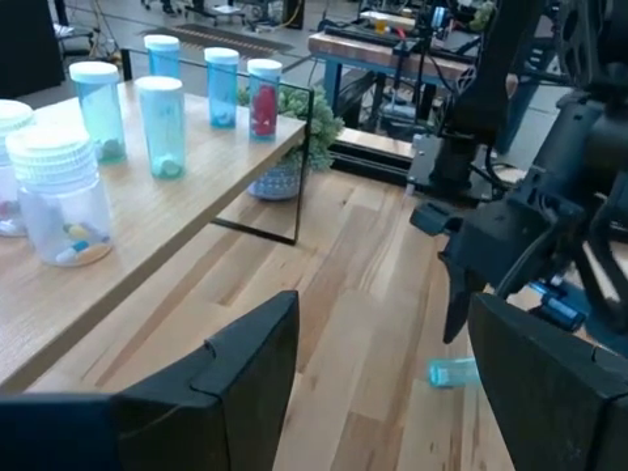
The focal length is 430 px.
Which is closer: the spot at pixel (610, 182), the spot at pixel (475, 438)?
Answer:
spot at pixel (610, 182)
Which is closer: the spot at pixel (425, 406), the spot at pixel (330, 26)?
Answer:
spot at pixel (425, 406)
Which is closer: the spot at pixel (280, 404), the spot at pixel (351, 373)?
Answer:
spot at pixel (280, 404)
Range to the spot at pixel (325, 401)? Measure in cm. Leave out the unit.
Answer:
33.1
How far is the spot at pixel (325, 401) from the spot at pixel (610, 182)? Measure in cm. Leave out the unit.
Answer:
24.8
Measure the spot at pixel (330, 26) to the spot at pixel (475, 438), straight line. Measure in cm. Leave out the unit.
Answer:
177.1
